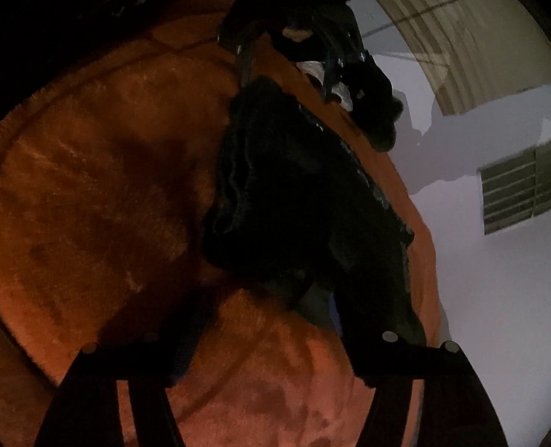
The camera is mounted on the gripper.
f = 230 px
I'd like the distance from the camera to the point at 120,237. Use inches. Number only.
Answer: 3.5
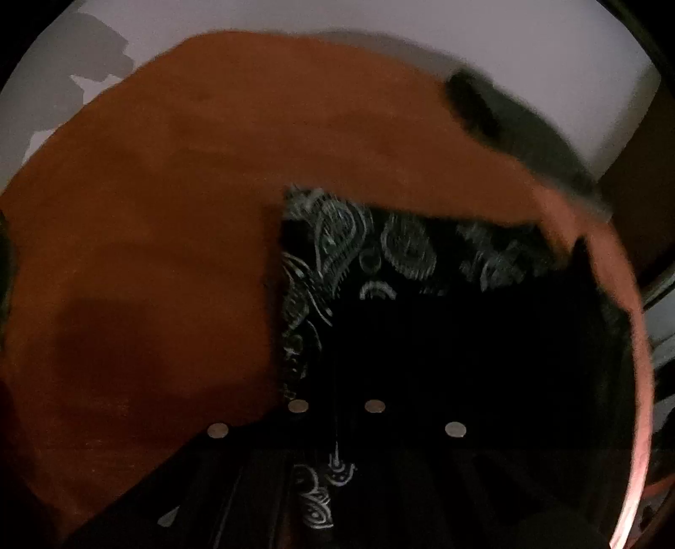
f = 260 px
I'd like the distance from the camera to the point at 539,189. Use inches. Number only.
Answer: 12.4
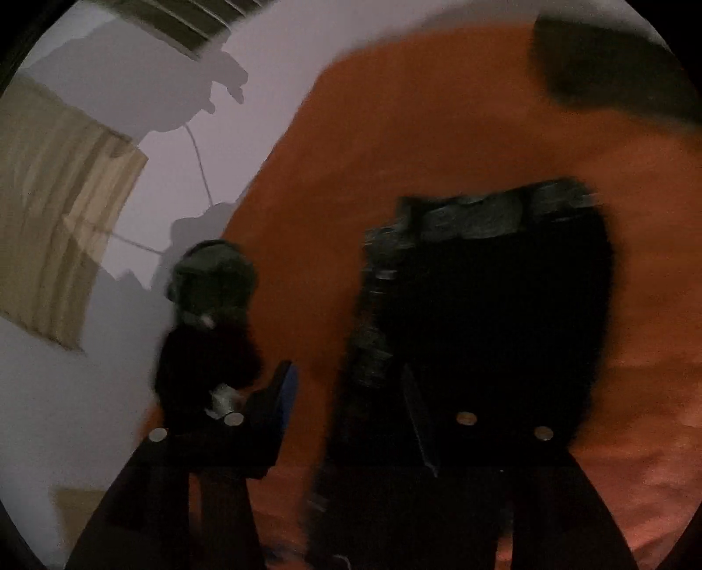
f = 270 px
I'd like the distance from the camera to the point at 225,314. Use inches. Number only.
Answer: 18.0
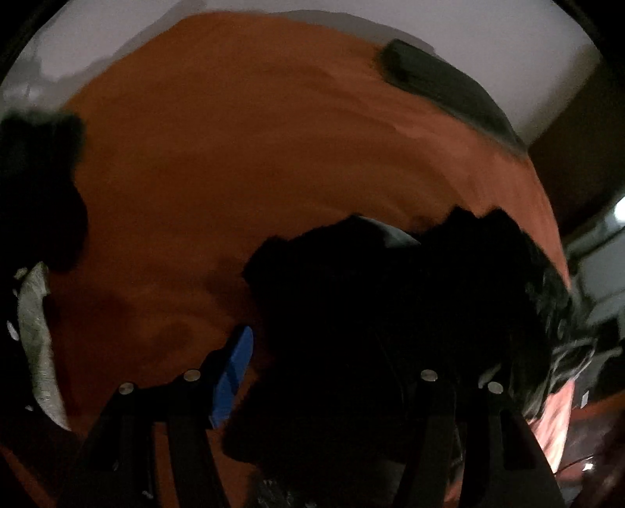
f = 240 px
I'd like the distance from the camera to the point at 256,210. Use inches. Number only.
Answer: 8.2
